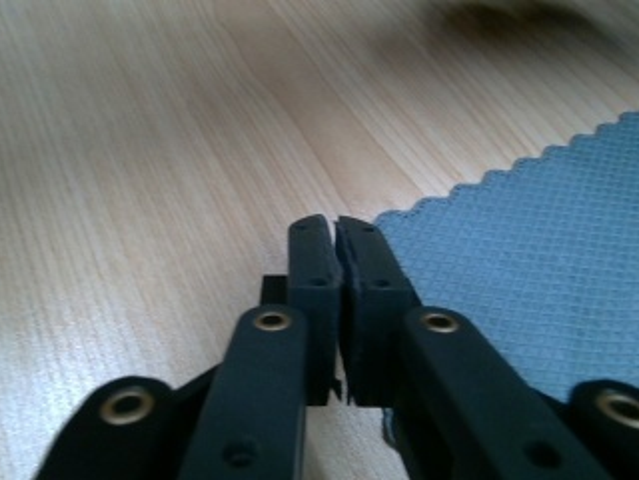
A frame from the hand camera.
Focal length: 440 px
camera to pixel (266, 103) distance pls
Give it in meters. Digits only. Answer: 0.142
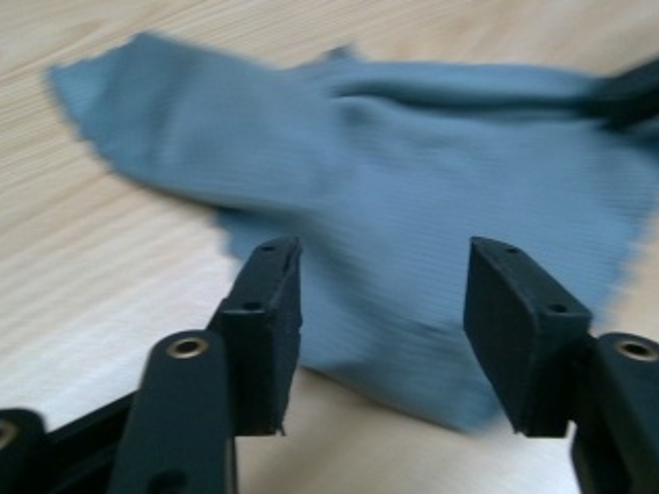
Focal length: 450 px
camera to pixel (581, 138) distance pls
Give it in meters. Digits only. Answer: 0.216
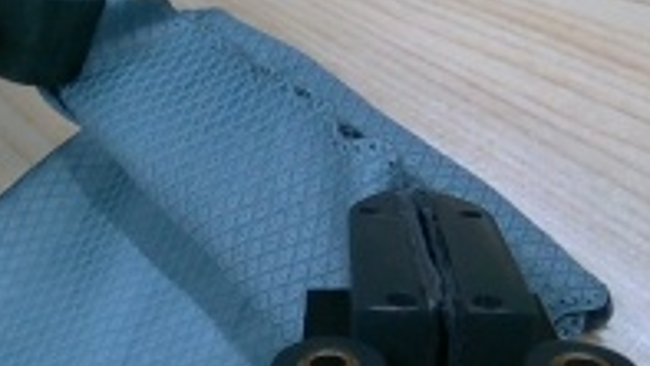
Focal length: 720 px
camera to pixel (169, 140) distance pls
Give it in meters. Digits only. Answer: 0.128
